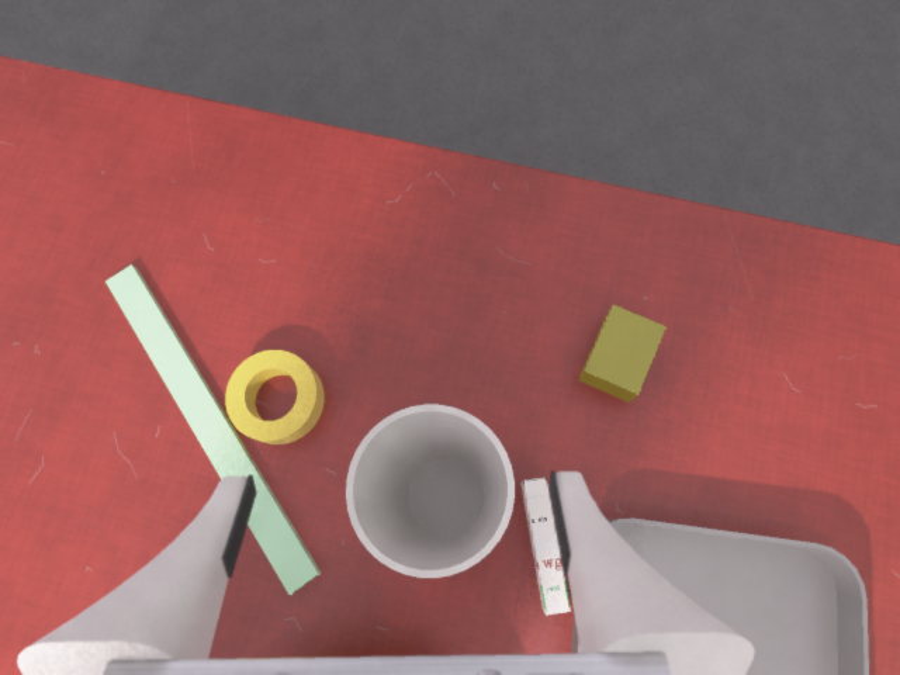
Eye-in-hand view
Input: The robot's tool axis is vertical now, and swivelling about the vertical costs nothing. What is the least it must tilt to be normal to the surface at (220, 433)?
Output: About 0°
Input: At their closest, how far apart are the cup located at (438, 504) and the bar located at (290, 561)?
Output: About 5.8 cm
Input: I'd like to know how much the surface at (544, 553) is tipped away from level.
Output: About 1°
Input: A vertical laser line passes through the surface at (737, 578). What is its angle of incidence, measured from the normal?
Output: About 0°
